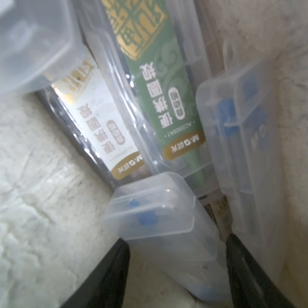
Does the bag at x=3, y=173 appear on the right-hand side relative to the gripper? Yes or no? no
